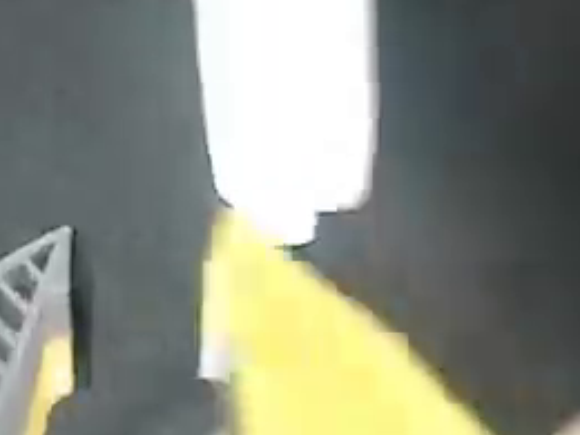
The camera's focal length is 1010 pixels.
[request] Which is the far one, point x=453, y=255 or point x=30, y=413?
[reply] Probably point x=453, y=255.
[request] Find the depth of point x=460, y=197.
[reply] 173 millimetres.
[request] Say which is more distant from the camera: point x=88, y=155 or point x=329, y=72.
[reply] Point x=88, y=155.
